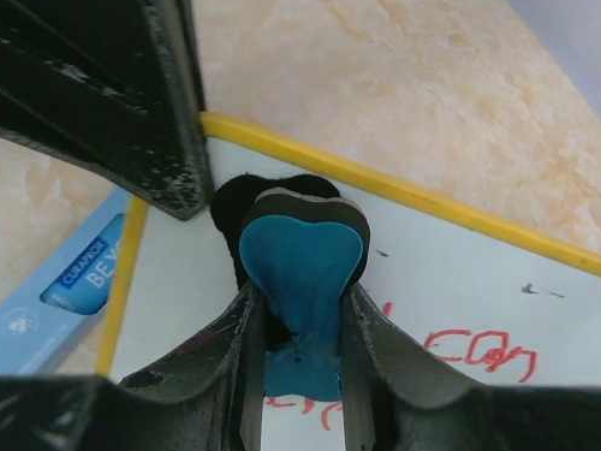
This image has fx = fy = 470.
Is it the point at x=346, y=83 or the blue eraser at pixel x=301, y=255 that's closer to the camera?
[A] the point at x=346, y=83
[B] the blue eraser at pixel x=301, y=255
B
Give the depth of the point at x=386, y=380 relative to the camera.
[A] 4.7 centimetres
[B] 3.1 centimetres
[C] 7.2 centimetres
C
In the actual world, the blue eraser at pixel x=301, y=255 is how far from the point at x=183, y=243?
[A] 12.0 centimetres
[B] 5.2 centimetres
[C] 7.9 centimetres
B
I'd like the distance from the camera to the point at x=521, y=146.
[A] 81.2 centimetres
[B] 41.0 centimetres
B
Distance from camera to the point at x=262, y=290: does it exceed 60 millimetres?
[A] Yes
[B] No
A
